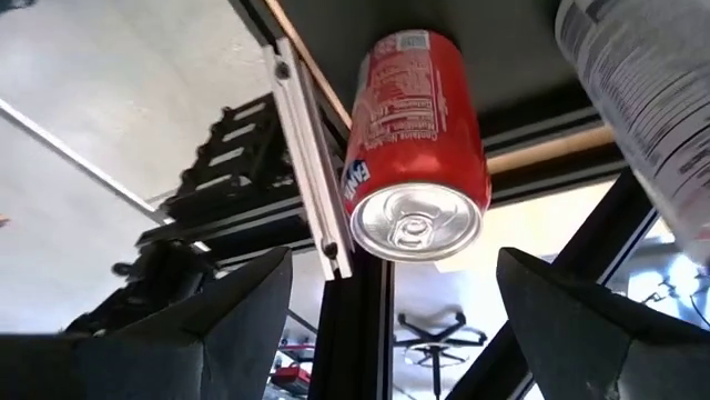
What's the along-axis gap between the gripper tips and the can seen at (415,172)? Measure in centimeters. 3.8
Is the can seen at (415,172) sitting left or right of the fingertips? right
